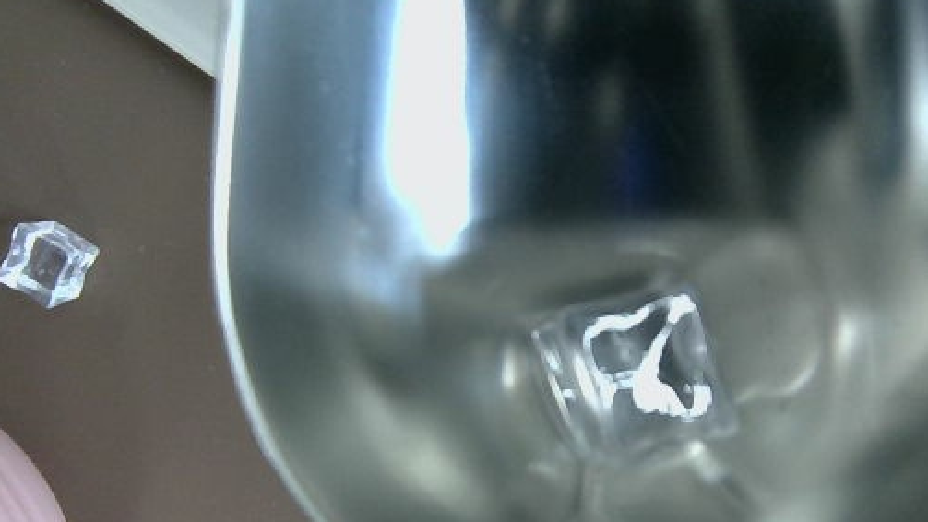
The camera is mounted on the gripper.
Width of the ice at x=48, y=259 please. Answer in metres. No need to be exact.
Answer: 0.03 metres.
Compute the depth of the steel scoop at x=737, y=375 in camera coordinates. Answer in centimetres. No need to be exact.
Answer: 16 centimetres.
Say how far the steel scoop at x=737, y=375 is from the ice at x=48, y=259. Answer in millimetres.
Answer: 288 millimetres.
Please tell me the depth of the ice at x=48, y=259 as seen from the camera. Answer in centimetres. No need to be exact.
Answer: 33 centimetres.
